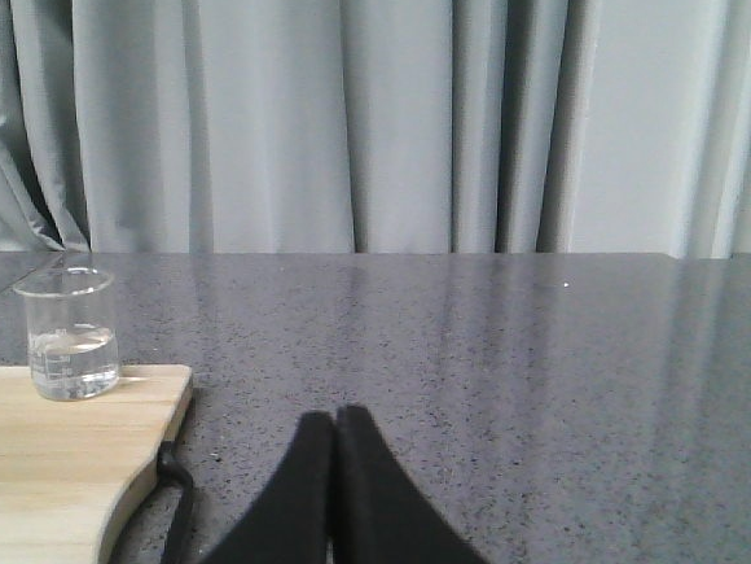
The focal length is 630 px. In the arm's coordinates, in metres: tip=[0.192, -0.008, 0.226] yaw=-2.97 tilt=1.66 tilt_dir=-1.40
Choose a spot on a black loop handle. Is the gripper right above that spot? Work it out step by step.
Black loop handle: at (162, 529)
Spot straight below the gripper: below the picture
Gap right in the picture ≈ -0.081 m
Gap up in the picture ≈ 0.129 m
Picture right, in the arm's axes = (cos(yaw), sin(yaw)) = (cos(-2.97), sin(-2.97)) = (-0.985, -0.171)
Picture up, in the arm's axes = (-sin(yaw), cos(yaw)) = (0.171, -0.985)
Move = gap right × picture right + gap up × picture up = -0.081 × (-0.985, -0.171) + 0.129 × (0.171, -0.985) = (0.102, -0.113) m
Goal = tip + move = (0.192, -0.008) + (0.102, -0.113) = (0.294, -0.121) m
Distance to move = √(0.102² + (-0.113)²) = 0.152 m
Lined up (within 0.02 m)? 0.152 ≥ 0.02, so no
